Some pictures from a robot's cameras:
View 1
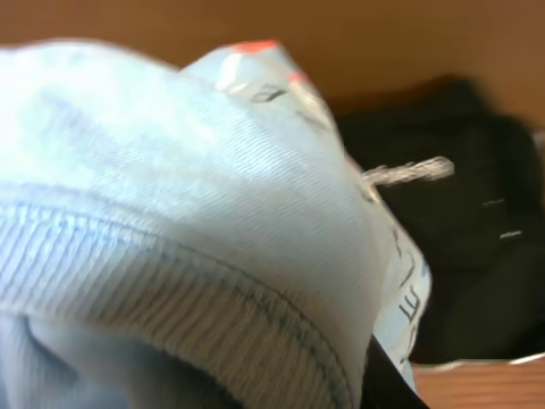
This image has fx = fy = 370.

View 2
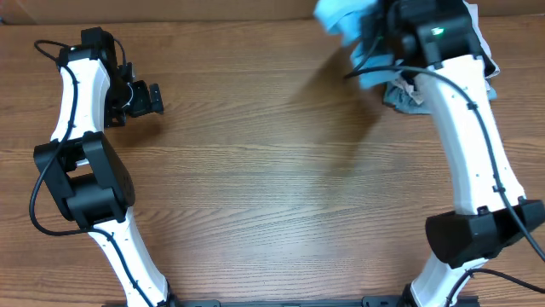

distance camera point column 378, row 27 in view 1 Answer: 32.8 centimetres
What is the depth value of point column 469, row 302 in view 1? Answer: 28.0 centimetres
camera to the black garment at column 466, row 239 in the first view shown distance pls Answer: 28.5 centimetres
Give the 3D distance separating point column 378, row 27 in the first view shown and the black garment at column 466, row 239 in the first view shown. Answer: 20.4 centimetres
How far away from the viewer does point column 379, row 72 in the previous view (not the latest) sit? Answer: 39.0 centimetres
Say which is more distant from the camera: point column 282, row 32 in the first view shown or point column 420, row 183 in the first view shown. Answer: Point column 282, row 32 in the first view shown
